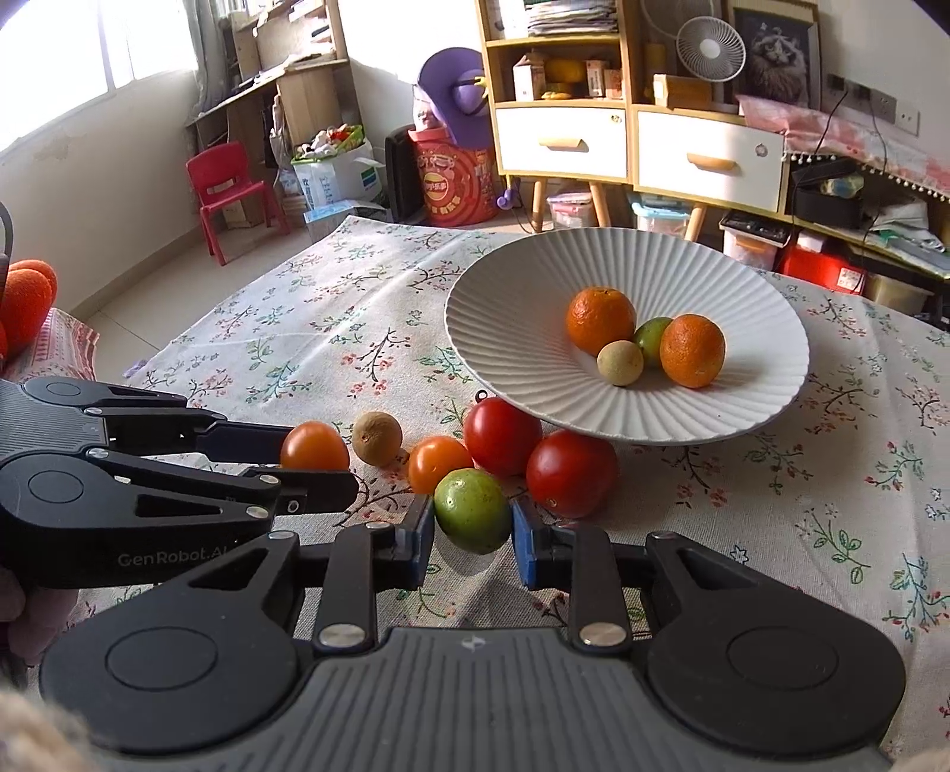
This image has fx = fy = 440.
If this image were displayed normally, would the green lime at (648,336) show up on the right or left half?
a. left b. right
-> b
If rows were numbered upward starting from the bottom edge, which of the green lime at (648,336) or the tomato at (572,470) would be in a higher-numbered row?
a. the tomato b. the green lime
-> b
If the items were numbered upward starting from the bottom of the picture, which of the tomato at (572,470) or the green lime at (648,336) gets the larger number?
a. the green lime b. the tomato
-> a
